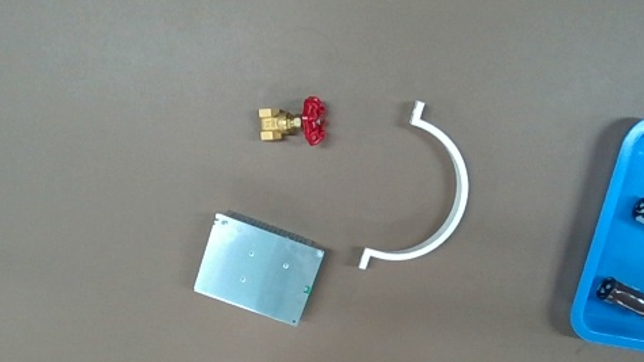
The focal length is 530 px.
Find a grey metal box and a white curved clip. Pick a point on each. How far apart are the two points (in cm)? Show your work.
Grey metal box: pixel (258, 267), depth ≈ 60.7 cm
White curved clip: pixel (463, 186), depth ≈ 58.6 cm
Gap across the image ≈ 24.8 cm
Depth gap = 60.7 - 58.6 = 2.1 cm
Distance = √(gap across the image² + depth gap²) = √(24.8² + 2.1²) = 24.9 cm
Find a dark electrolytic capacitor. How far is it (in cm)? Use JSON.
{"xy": [613, 292], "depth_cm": 60.8}
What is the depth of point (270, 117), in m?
0.58
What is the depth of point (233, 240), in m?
0.60
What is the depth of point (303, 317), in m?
0.66
